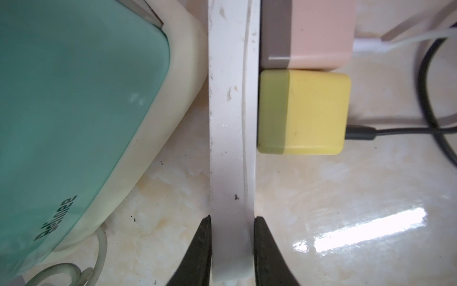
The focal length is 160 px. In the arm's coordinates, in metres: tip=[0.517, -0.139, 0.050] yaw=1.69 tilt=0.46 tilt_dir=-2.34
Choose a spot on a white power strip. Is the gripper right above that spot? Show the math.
White power strip: pixel (229, 112)
Going straight down, the gripper lands at: (230, 227)
Gap right in the image ≈ 0.004 m
Gap up in the image ≈ 0.064 m
Image right, in the arm's axes = (cos(yaw), sin(yaw)) = (cos(1.69), sin(1.69)) = (-0.119, 0.993)
Image up, in the arm's axes = (-sin(yaw), cos(yaw)) = (-0.993, -0.119)
Move = gap right * image right + gap up * image up = 0.004 * (-0.119, 0.993) + 0.064 * (-0.993, -0.119) = (-0.064, -0.004) m
New position = tip + move = (0.517, -0.139) + (-0.064, -0.004) = (0.453, -0.143) m
Distance to move = sqrt((-0.064)^2 + (-0.004)^2) = 0.064 m
Lined up (within 0.02 m)? 0.064 >= 0.02, so no
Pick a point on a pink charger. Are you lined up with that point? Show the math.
Pink charger: pixel (318, 34)
Going straight down, the gripper lands at: (230, 227)
Gap right in the image ≈ 0.042 m
Gap up in the image ≈ 0.097 m
Image right, in the arm's axes = (cos(yaw), sin(yaw)) = (cos(1.69), sin(1.69)) = (-0.119, 0.993)
Image up, in the arm's axes = (-sin(yaw), cos(yaw)) = (-0.993, -0.119)
Move = gap right * image right + gap up * image up = 0.042 * (-0.119, 0.993) + 0.097 * (-0.993, -0.119) = (-0.101, 0.030) m
New position = tip + move = (0.517, -0.139) + (-0.101, 0.030) = (0.416, -0.109) m
Distance to move = sqrt((-0.101)^2 + 0.030^2) = 0.105 m
Lined up (within 0.02 m)? 0.105 >= 0.02, so no
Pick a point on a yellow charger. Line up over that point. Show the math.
Yellow charger: pixel (304, 113)
Going straight down, the gripper lands at: (230, 227)
Gap right in the image ≈ 0.038 m
Gap up in the image ≈ 0.063 m
Image right, in the arm's axes = (cos(yaw), sin(yaw)) = (cos(1.69), sin(1.69)) = (-0.119, 0.993)
Image up, in the arm's axes = (-sin(yaw), cos(yaw)) = (-0.993, -0.119)
Move = gap right * image right + gap up * image up = 0.038 * (-0.119, 0.993) + 0.063 * (-0.993, -0.119) = (-0.067, 0.030) m
New position = tip + move = (0.517, -0.139) + (-0.067, 0.030) = (0.450, -0.109) m
Distance to move = sqrt((-0.067)^2 + 0.030^2) = 0.073 m
Lined up to begin with (within 0.02 m)? 0.073 >= 0.02, so no
